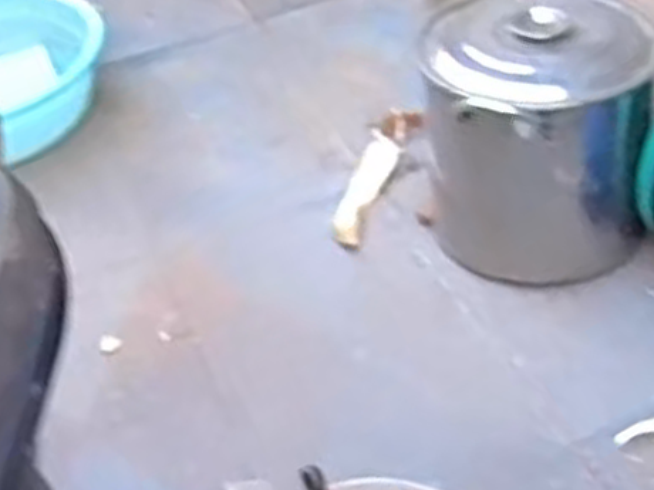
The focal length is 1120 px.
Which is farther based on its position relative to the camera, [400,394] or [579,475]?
[400,394]

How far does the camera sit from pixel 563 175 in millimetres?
1299

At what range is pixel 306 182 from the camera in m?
1.561

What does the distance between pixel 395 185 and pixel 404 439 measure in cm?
47.6

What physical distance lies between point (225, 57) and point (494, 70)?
677 mm

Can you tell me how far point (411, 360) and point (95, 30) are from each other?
77.2cm

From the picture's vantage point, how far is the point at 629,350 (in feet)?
4.080

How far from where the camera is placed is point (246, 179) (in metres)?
1.601

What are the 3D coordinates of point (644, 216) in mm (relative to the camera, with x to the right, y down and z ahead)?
(372, -33, 1297)

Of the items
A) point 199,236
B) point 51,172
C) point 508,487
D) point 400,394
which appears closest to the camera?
point 508,487

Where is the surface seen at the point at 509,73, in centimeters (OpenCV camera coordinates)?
(20.4, -19.2, 124.2)

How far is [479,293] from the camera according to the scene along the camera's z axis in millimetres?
1331

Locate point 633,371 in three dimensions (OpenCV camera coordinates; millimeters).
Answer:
(337, 139, 1221)

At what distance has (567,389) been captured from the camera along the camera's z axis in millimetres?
1195

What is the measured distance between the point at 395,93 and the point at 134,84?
0.422m

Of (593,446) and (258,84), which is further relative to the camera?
(258,84)

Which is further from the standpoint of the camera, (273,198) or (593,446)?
(273,198)

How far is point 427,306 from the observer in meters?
1.327

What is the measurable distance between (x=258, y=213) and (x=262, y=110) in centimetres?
24.0

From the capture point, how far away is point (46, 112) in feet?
5.474

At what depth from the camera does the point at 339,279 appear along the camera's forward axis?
1396mm

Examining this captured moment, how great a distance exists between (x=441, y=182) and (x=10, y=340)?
89.5 centimetres

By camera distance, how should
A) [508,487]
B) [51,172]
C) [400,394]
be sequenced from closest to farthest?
[508,487], [400,394], [51,172]
